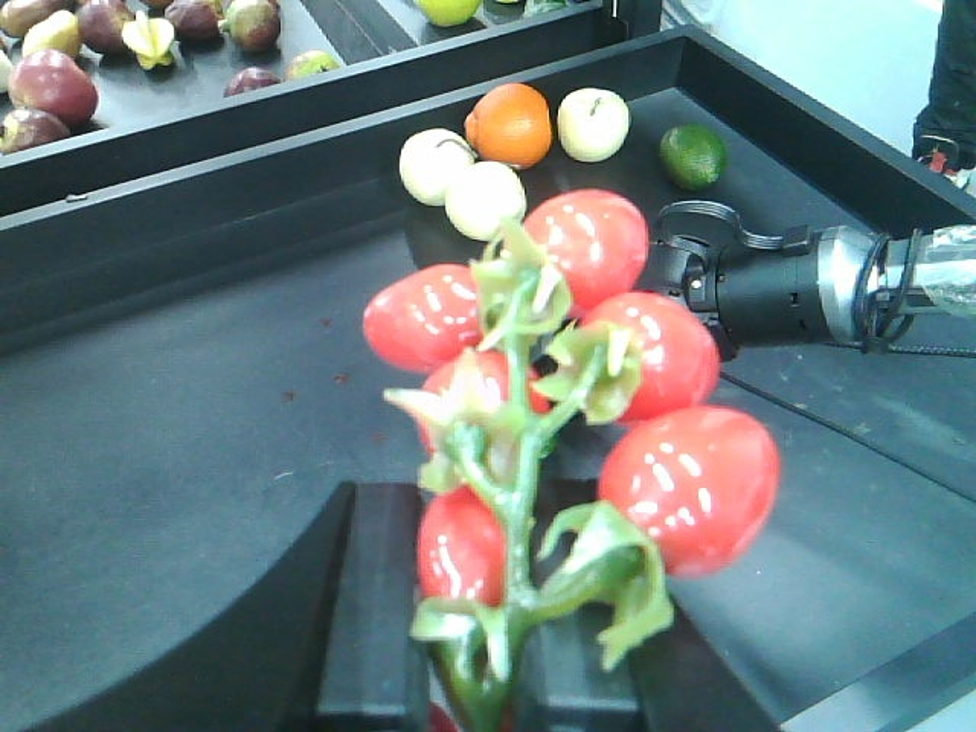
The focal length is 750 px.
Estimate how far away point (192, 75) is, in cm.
109.6
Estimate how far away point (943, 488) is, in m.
0.565
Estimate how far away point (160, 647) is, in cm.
52.1
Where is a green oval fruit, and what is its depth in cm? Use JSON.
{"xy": [693, 148], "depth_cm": 79.5}
